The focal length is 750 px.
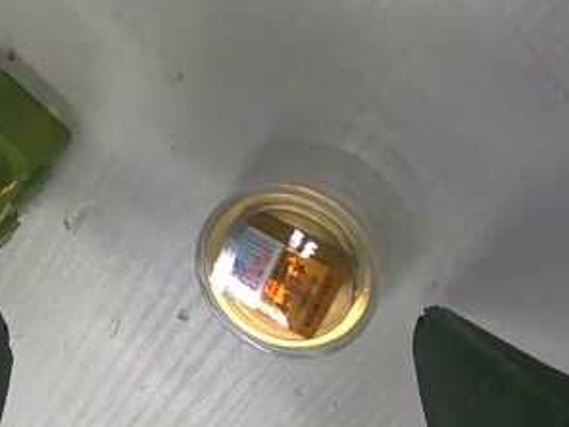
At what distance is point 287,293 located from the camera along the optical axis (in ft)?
0.504

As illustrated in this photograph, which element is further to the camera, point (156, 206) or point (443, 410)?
point (156, 206)

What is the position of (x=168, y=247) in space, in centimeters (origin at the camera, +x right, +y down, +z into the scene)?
(-2.8, 0.8, 17.8)

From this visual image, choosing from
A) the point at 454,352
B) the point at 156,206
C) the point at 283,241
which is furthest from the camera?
the point at 156,206

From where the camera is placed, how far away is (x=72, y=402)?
0.209 m

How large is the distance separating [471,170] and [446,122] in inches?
0.42

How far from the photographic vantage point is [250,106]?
0.516 ft

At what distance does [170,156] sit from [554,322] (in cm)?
8.8

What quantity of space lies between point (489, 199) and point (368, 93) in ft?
0.102

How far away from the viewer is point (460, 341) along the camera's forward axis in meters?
0.126

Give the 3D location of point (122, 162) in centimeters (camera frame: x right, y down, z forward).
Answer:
(-3.8, -1.2, 17.2)

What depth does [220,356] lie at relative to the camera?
0.607ft

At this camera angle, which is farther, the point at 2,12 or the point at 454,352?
the point at 2,12

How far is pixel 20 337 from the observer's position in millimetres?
206

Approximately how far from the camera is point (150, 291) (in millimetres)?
184

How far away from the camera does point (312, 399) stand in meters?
0.181

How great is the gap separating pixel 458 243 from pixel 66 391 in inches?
4.71

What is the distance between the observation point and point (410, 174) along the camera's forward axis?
0.152 metres

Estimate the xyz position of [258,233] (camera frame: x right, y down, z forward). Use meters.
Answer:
(-0.005, 0.004, 0.152)

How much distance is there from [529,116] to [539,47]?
0.013m

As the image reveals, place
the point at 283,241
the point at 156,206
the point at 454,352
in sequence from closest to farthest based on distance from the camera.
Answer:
1. the point at 454,352
2. the point at 283,241
3. the point at 156,206

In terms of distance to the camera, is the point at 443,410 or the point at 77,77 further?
the point at 77,77
